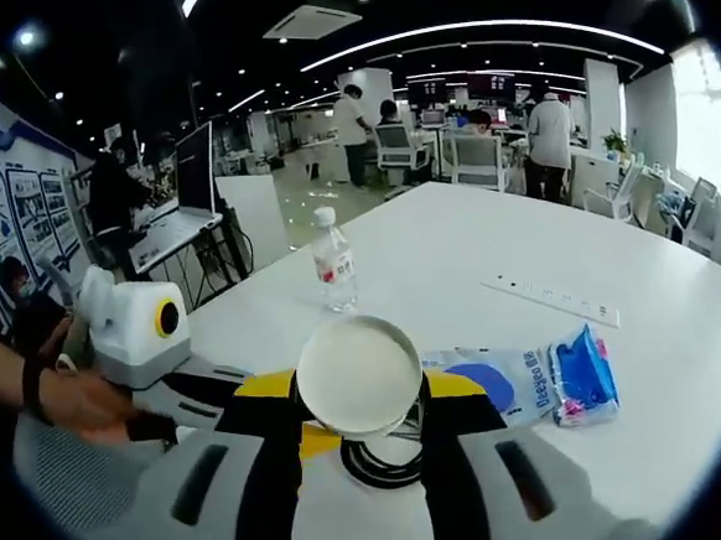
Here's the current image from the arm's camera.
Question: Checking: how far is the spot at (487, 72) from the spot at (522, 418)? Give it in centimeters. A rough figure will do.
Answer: 322

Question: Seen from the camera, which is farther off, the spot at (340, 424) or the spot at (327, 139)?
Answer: spot at (327, 139)

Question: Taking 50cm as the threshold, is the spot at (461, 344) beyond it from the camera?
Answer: no

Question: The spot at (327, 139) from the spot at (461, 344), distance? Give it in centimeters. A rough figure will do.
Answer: 525

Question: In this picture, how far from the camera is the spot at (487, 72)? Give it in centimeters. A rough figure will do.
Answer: 203

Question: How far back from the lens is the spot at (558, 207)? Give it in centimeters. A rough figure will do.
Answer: 71

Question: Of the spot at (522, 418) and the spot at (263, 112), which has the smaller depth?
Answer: spot at (522, 418)

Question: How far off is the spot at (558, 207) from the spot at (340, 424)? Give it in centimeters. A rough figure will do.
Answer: 97

